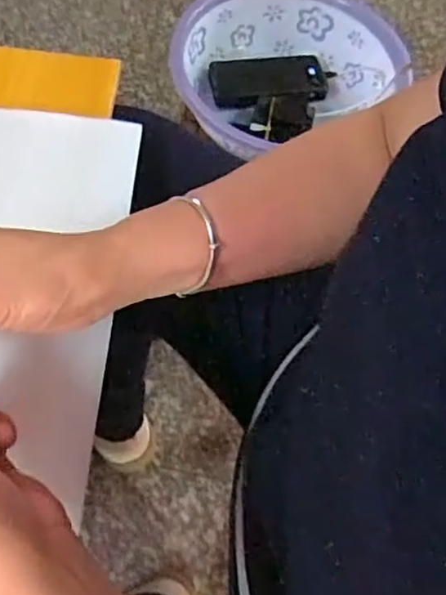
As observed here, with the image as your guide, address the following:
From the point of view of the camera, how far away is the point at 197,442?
2.936ft

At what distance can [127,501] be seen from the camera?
857 mm

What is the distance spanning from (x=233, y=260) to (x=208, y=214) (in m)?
0.031

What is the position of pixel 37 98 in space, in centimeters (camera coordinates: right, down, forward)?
(-16.8, -17.9, 53.9)

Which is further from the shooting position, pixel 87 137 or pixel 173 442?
pixel 173 442

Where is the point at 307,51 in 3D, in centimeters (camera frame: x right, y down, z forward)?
(12.3, -36.2, 91.2)

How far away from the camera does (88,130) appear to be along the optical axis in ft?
1.565

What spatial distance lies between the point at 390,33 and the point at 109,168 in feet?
1.774

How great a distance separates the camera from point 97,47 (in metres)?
1.092

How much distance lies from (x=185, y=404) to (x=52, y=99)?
0.497 m

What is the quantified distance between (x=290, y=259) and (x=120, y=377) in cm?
46.6

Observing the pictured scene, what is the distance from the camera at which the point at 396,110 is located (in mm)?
397

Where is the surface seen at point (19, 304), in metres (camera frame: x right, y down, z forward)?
(-0.105, 0.003, 0.323)

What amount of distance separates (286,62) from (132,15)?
42.0 cm

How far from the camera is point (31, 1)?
1.118 metres

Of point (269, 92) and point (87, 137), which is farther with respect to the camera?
point (269, 92)

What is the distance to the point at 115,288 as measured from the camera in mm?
346

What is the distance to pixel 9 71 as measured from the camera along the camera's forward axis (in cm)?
52.1

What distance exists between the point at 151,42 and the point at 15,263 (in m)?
0.935

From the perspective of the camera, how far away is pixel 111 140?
480 mm
